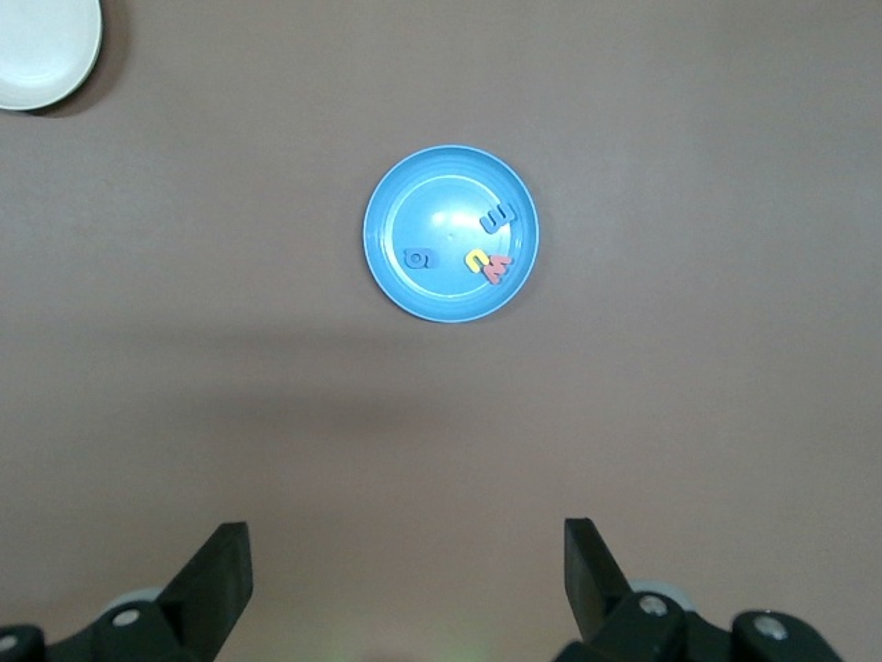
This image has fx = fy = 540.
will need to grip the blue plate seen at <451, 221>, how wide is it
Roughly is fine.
about 197 millimeters

